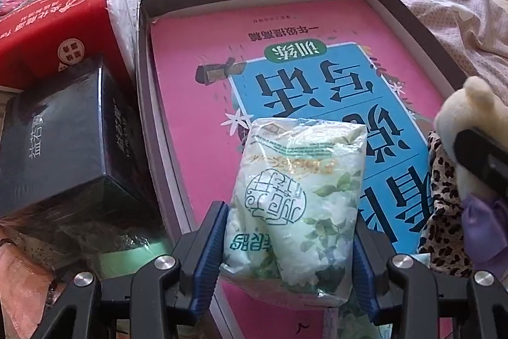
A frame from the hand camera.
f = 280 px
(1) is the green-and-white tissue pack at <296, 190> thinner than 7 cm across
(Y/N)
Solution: Y
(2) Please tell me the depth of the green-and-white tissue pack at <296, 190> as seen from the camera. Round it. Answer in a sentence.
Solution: In camera coordinates, the green-and-white tissue pack at <296, 190> has a depth of 10 cm.
